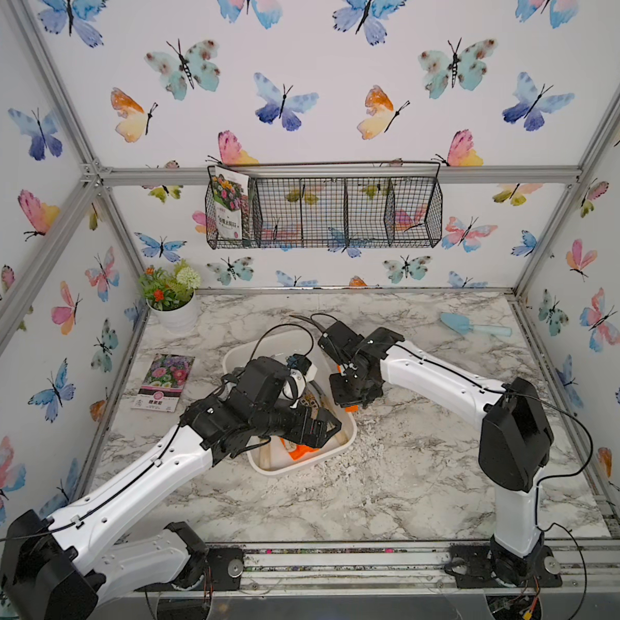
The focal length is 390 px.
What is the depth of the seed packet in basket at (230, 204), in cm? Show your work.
Endpoints: (230, 170), (230, 239)
Actual span ≈ 15.9 cm
Span in the image = 239 - 170 = 69 px
Distance = focal length · actual span / span in the image = 390 · 15.9 / 69 = 89.9 cm
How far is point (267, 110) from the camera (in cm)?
86.6
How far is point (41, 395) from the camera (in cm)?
80.9
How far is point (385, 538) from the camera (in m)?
0.792
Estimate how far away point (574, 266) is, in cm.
101.7
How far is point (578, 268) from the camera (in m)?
0.999
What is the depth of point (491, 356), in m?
1.079
